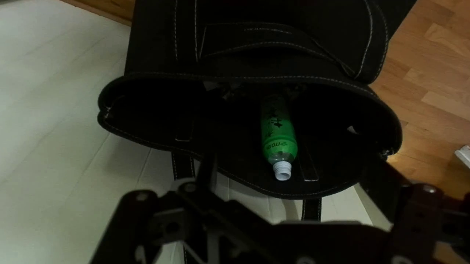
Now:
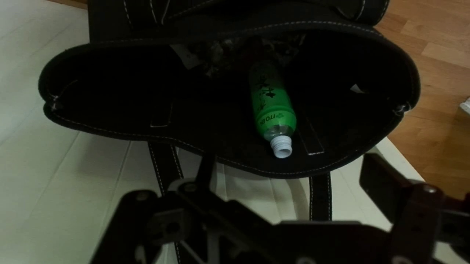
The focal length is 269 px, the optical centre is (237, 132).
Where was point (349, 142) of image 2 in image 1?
[340, 175]
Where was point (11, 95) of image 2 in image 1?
[55, 95]
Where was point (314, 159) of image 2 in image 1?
[309, 185]
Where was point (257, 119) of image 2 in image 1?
[264, 144]
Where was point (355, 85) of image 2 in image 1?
[351, 126]
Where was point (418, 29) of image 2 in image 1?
[419, 78]
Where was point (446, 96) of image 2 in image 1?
[442, 142]
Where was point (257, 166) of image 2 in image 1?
[259, 185]
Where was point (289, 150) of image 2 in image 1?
[288, 174]
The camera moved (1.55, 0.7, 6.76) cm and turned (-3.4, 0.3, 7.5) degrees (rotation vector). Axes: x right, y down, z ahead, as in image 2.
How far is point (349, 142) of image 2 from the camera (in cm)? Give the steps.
In image 1: (340, 175)
Lens distortion: small
Without the rotation = (340, 175) rotated by (3.4, -0.3, -7.5) degrees = (341, 145)
Shift in x = 341 − 349 = -8 px, too small to triangulate
Estimated depth ≈ 38.9 cm
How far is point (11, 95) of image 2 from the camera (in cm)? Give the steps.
In image 1: (55, 95)
Lens distortion: small
Without the rotation = (55, 95) rotated by (3.4, -0.3, -7.5) degrees = (47, 103)
Shift in x = 47 − 11 = 36 px
Pixels from centre = 47 − 237 = -190 px
Depth = (focal length × move right − pixels from centre × move ahead) / shift = (269 × 1.55 − (-190) × 6.76) / 36 = (416.95 − (-1284.4)) / 36 = 1701.35 / 36 = 47.3 cm
